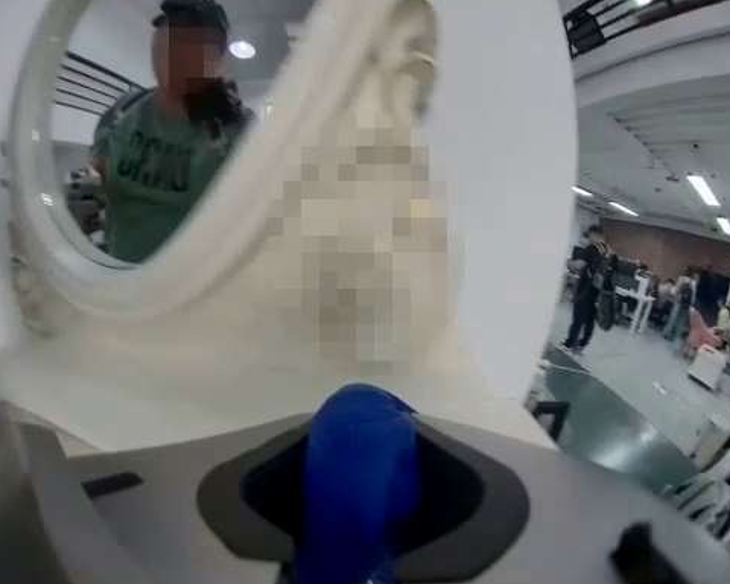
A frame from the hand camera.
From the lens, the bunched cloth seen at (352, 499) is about 5.8 cm away.
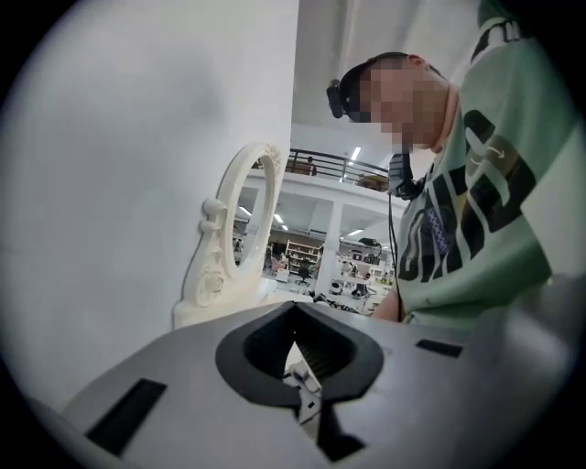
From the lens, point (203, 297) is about 34.7 cm away.
